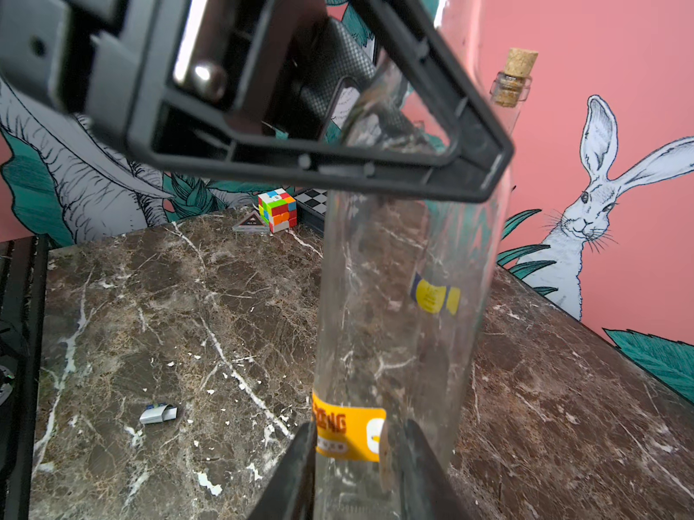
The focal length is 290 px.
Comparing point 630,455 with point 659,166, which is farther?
point 659,166

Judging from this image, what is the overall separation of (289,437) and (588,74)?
0.611 m

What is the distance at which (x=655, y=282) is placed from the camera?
41.4cm

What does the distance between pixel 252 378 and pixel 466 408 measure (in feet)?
0.897

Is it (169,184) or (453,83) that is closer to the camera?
(453,83)

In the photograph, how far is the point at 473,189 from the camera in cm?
7.1

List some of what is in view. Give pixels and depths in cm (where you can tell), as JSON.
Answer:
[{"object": "table", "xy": [168, 293], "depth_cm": 46.2}, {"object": "clear bottle", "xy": [394, 270]}, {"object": "orange label", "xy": [348, 429], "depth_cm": 9.6}]

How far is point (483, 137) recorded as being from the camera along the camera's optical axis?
0.068 metres

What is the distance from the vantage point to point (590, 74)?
417 mm

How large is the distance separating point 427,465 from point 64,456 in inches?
15.99

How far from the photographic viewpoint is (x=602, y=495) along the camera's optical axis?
301mm

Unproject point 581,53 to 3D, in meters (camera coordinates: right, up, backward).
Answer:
(0.341, 0.279, -0.419)

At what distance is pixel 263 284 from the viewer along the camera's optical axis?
1.612ft

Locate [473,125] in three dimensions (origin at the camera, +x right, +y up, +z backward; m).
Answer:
(0.029, 0.029, -0.068)

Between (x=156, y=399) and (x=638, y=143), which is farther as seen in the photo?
(x=638, y=143)

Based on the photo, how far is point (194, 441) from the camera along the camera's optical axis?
316 millimetres

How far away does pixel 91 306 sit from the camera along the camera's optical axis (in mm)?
433

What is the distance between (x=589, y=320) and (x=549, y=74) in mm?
392
